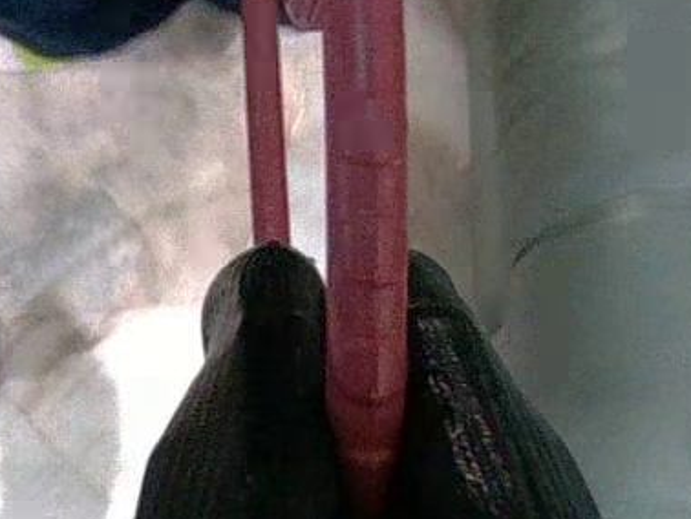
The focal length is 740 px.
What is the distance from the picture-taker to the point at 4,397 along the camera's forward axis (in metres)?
0.689

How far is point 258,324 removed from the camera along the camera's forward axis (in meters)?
0.069

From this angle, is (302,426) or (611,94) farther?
(611,94)

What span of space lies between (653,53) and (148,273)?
1.651 ft

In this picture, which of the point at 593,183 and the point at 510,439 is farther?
the point at 593,183

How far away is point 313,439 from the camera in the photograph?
6.1cm

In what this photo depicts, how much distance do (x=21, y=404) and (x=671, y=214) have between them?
1.917 feet

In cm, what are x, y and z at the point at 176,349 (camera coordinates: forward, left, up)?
(72.3, 16.8, -9.0)

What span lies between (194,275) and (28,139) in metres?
0.240

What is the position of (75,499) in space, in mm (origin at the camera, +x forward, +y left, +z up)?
(673, 251, -224)

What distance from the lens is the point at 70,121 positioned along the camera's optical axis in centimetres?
78.3

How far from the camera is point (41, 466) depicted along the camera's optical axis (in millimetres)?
676

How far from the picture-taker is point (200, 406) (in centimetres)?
6.3

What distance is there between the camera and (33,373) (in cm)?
69.8

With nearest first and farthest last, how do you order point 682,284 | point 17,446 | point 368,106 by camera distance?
point 368,106, point 682,284, point 17,446

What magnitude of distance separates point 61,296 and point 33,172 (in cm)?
14.3

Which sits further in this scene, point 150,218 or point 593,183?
point 150,218

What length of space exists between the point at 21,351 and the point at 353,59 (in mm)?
726

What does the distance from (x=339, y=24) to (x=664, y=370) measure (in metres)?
0.372

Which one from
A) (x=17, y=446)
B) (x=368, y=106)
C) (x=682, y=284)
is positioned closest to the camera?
(x=368, y=106)

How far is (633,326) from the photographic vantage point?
40.0 centimetres

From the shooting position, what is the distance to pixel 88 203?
2.481 feet

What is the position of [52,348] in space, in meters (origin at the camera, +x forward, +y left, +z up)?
(0.708, 0.290, -0.088)
